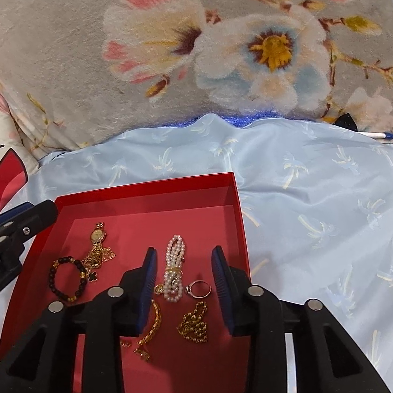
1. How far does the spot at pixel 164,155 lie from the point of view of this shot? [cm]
28.7 cm
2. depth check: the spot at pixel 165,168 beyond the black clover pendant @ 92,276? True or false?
true
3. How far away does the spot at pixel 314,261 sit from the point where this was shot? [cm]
16.6 cm
